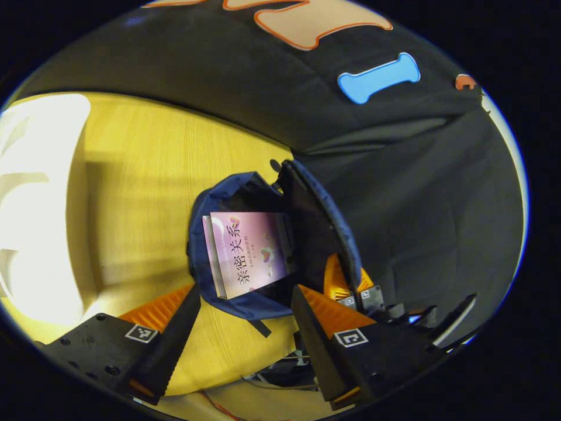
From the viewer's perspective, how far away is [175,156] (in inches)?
13.21

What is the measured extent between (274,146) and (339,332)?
0.650 meters

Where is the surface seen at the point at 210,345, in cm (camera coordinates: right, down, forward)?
(-11.7, 28.5, 24.2)

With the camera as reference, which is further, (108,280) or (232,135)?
(232,135)

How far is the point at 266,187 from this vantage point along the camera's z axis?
1.362 ft

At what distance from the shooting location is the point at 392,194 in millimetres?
589

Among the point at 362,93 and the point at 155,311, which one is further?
the point at 362,93

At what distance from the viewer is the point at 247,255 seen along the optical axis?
0.310 m

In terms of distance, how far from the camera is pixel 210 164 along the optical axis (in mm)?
400

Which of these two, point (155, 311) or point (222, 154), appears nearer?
point (155, 311)

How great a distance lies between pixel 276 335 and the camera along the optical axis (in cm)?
36.2

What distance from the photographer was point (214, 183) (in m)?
0.385

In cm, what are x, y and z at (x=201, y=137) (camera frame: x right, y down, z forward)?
(-19.0, -21.2, 40.7)

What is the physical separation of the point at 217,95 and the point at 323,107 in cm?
27.4

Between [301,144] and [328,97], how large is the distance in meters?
0.270

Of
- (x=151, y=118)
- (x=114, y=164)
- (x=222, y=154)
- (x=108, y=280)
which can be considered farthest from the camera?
(x=222, y=154)

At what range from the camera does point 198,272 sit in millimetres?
260

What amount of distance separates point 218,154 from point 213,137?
0.063 m

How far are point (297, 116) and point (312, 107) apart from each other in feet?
0.183

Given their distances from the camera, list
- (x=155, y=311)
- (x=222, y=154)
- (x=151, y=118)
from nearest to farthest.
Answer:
(x=155, y=311), (x=151, y=118), (x=222, y=154)

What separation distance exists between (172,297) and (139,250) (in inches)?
7.71

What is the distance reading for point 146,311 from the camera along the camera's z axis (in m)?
0.074

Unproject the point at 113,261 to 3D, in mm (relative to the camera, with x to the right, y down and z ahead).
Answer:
(-247, 87, 187)
